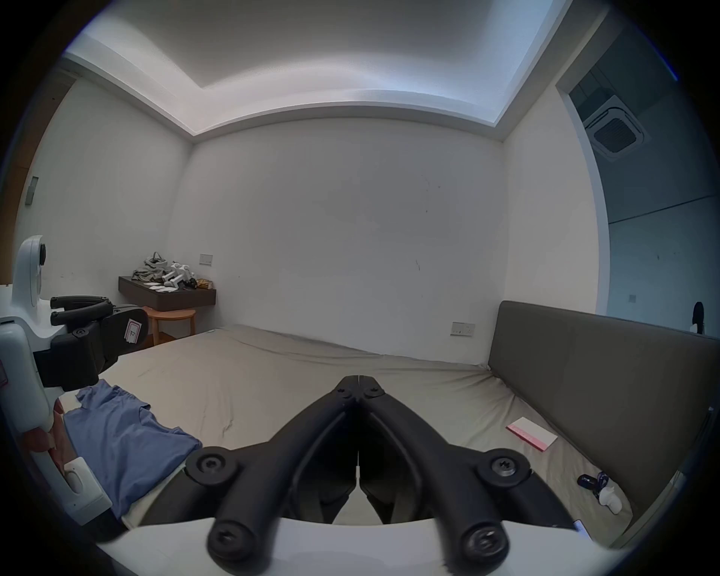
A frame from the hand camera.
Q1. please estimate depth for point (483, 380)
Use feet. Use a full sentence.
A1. From the lens, point (483, 380) is about 3.6 feet away.

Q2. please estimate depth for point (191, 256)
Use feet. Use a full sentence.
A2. From the lens, point (191, 256) is about 5.4 feet away.

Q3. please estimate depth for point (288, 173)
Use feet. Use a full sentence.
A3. From the lens, point (288, 173) is about 4.9 feet away.

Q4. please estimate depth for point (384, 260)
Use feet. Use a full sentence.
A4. From the lens, point (384, 260) is about 4.7 feet away.

